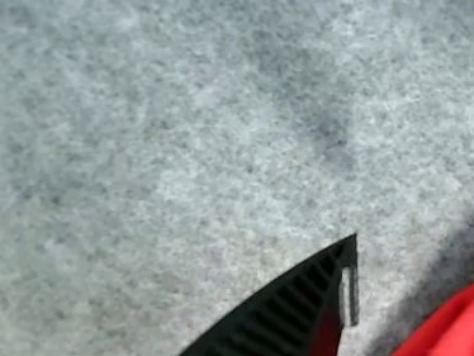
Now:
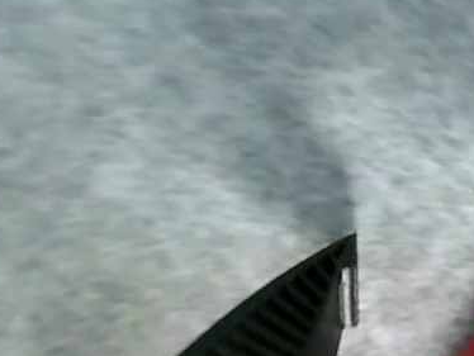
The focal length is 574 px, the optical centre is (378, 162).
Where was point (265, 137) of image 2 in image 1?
[283, 127]
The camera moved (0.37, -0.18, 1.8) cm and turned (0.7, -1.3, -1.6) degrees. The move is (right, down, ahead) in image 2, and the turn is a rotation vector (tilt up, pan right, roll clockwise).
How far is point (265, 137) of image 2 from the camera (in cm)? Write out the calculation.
Same point in image 1: (283, 127)
Lens distortion: small
With the camera's turn undone = (283, 127) rotated by (-0.7, 1.3, 1.6) degrees = (297, 132)
Disparity in x = 297 - 265 = 32 px
Pixels from centre = 297 - 378 = -81 px
Depth = (focal length × move right - pixels from centre × move ahead) / disparity = (574 × 0.37 - (-81) × 1.8) / 32 = (212.38 - (-145.8)) / 32 = 358.18 / 32 = 11.2 cm
